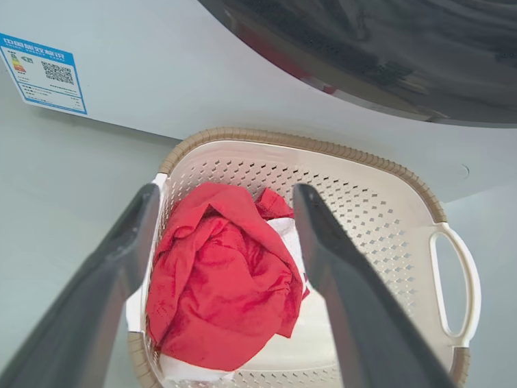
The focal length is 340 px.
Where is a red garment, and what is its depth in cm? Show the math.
Pixel: (224, 277)
Edge pixels: (225, 378), (230, 184)
Apparent span = √((230 - 225)² + (378 - 184)²) = 194 px
Real span ≈ 17.2 cm
Distance = focal length × real span / apparent span = 340 × 17.2 / 194 = 30.1 cm
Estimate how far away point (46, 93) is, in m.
0.364
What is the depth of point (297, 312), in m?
0.329
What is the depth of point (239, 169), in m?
0.361
